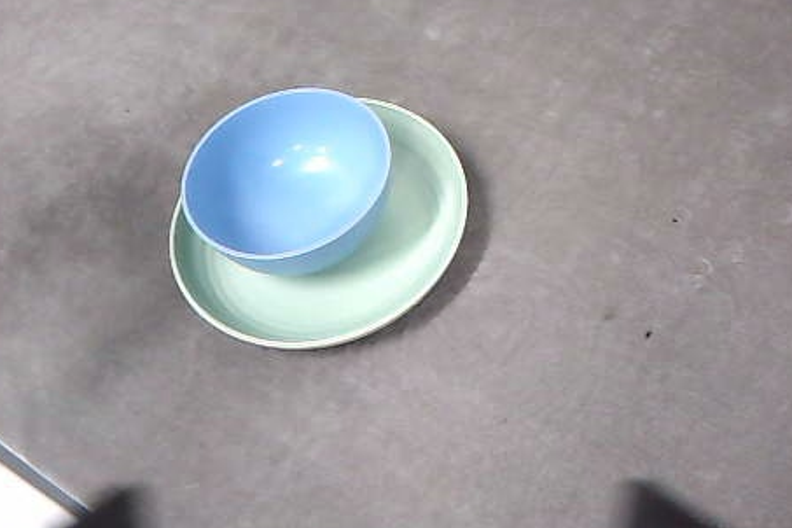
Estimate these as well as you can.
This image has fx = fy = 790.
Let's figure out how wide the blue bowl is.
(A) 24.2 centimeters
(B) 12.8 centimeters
B
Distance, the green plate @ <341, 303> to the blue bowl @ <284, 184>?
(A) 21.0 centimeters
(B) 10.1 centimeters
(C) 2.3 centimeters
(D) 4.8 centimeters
B
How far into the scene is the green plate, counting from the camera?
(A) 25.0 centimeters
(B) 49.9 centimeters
B
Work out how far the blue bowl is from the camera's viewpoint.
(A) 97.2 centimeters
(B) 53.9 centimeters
B
